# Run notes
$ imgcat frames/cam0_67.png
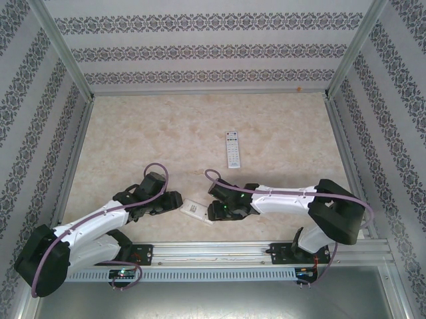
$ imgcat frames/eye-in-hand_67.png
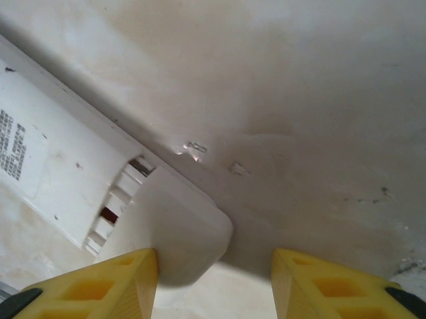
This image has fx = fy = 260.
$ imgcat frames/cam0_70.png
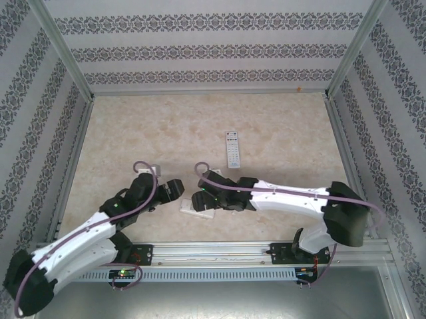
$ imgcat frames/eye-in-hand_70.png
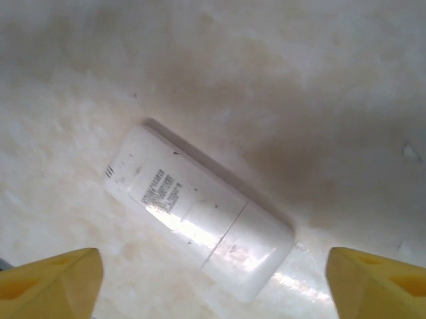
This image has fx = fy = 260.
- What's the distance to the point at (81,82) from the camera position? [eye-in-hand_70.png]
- about 205 millimetres
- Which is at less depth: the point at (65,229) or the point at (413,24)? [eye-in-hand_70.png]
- the point at (413,24)
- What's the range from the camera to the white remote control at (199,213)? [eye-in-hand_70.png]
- about 159 millimetres
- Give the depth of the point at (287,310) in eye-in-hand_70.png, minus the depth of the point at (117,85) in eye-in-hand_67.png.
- 67 millimetres
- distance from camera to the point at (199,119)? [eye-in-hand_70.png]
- about 177 millimetres
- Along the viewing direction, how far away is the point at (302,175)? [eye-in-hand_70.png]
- about 159 millimetres
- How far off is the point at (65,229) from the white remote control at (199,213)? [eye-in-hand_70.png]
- about 126 millimetres
